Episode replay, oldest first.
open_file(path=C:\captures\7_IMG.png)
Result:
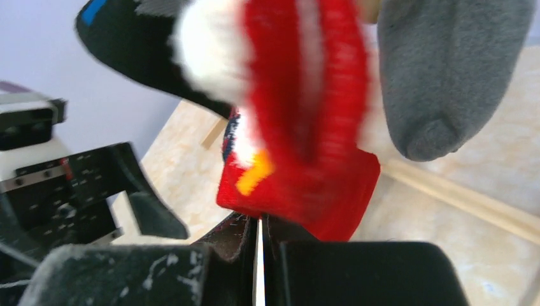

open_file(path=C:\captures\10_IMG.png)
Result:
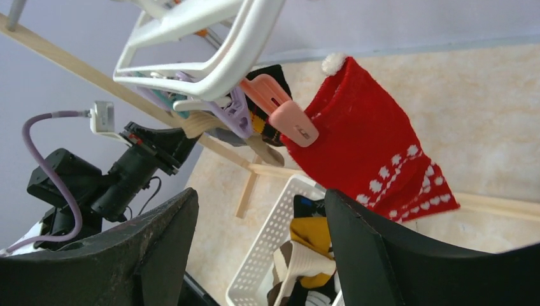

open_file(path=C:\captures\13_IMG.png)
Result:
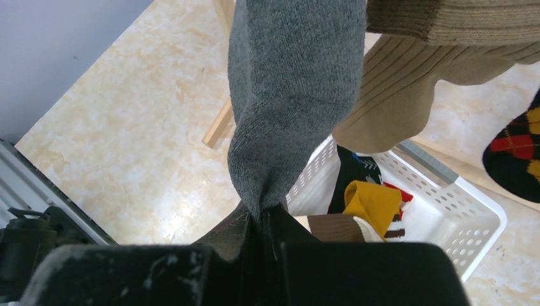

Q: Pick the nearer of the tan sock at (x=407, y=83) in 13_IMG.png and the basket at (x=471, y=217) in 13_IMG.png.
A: the tan sock
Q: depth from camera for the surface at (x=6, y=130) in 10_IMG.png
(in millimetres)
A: approximately 660 mm
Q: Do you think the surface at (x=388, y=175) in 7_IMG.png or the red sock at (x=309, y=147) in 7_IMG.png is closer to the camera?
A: the red sock at (x=309, y=147) in 7_IMG.png
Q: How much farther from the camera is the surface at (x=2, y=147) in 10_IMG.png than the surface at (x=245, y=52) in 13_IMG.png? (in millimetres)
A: 563 mm
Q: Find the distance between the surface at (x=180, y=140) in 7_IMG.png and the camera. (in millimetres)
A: approximately 736 mm
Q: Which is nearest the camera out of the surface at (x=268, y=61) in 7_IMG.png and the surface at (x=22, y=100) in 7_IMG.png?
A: the surface at (x=268, y=61) in 7_IMG.png
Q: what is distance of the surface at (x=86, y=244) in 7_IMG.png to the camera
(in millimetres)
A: approximately 250 mm
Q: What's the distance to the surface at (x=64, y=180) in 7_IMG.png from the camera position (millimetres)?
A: approximately 252 mm
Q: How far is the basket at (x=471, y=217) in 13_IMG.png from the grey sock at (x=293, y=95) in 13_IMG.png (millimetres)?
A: approximately 356 mm
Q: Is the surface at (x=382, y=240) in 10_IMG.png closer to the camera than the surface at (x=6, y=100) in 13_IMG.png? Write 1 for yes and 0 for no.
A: 1
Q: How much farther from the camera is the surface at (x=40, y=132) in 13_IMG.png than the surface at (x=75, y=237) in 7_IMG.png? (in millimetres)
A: 265 mm
